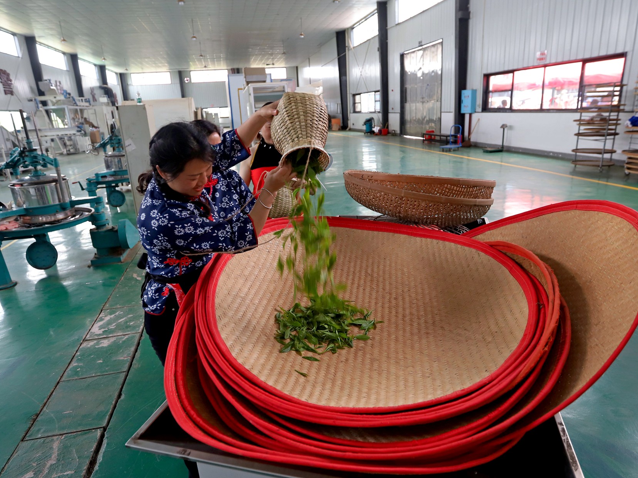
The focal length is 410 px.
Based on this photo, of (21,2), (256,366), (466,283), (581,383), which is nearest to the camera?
(581,383)

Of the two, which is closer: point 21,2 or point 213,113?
point 21,2

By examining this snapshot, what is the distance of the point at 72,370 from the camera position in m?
2.29

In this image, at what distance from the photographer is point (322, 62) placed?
76.7ft

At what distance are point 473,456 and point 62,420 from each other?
6.16 feet

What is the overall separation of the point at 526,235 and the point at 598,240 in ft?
1.16

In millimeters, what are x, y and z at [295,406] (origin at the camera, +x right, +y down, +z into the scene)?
(-55, 393, 969)

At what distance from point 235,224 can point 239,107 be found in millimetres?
9367

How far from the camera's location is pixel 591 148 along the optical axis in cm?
776

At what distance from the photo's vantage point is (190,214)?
1.22 metres

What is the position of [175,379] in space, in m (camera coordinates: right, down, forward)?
(-0.37, 0.36, 1.06)

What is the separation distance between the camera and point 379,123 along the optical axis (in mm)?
16894

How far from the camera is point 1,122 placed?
47.9 feet

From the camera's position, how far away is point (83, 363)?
2.35 meters

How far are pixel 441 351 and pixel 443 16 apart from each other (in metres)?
12.1

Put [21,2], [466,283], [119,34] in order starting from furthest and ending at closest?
[119,34] → [21,2] → [466,283]

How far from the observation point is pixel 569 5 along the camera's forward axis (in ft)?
24.7

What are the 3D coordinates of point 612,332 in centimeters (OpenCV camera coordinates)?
(65, 21, 92)

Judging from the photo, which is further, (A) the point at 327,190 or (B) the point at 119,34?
(B) the point at 119,34

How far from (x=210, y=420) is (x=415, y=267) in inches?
40.8

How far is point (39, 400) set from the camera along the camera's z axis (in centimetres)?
207

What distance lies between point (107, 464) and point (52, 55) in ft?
72.5

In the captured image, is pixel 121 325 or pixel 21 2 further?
pixel 21 2
